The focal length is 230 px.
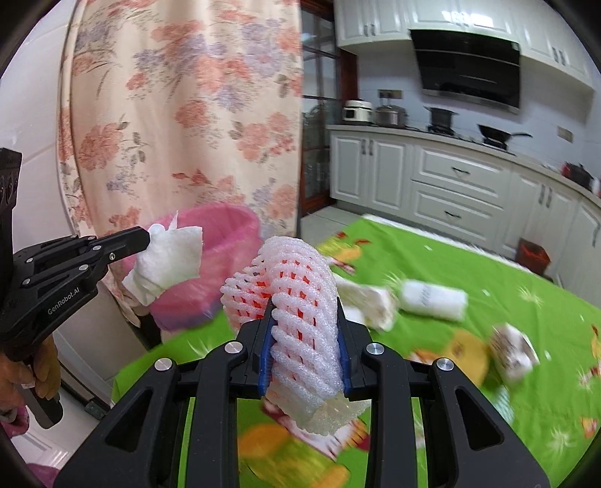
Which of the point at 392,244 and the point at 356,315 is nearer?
the point at 356,315

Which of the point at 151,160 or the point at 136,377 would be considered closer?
the point at 136,377

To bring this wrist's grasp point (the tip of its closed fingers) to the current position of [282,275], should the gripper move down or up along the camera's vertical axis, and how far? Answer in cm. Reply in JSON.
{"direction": "up", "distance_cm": 2.3}

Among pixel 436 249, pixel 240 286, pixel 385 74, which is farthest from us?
pixel 385 74

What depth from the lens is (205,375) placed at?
6.1 centimetres

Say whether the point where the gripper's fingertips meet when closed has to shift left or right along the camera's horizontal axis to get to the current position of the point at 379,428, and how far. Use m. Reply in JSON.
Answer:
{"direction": "right", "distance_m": 0.019}

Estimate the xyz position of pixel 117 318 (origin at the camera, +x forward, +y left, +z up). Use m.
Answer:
(0.424, 0.463, -0.177)

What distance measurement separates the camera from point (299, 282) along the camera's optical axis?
0.11 m

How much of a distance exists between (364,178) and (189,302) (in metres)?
1.80

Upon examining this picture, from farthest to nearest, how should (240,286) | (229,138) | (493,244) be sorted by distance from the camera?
(493,244), (229,138), (240,286)

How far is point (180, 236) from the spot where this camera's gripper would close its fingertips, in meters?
0.12

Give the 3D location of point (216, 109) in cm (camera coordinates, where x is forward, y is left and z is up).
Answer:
(44.7, 20.1, 32.5)

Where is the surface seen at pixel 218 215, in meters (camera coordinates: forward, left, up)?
(0.447, 0.169, 0.067)

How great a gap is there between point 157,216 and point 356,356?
0.55 meters

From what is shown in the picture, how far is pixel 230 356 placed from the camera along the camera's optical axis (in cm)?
7.2

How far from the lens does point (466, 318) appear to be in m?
0.25

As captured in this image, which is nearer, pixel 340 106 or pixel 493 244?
pixel 493 244

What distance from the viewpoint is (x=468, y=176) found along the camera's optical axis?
1203 millimetres

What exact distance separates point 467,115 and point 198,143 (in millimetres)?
2056

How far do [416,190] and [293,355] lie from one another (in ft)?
5.73

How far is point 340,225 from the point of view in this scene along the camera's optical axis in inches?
74.08

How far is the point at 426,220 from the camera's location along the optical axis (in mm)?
1570

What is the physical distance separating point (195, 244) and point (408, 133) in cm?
167.5

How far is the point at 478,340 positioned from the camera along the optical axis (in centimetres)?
18.3

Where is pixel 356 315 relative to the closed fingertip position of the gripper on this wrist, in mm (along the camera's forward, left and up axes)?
(128, -62, -42)

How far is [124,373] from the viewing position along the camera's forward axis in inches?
7.79

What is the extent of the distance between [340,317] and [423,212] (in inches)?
68.32
